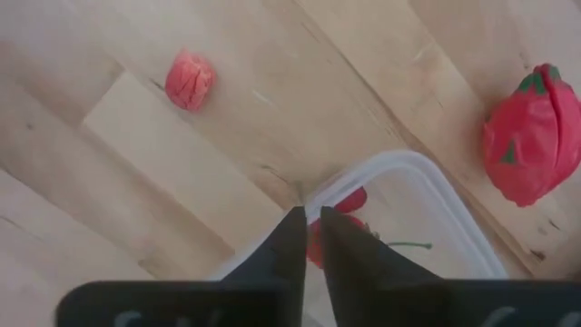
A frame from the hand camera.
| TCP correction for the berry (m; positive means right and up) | -0.06, 0.04 |
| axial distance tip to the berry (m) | 0.06 |
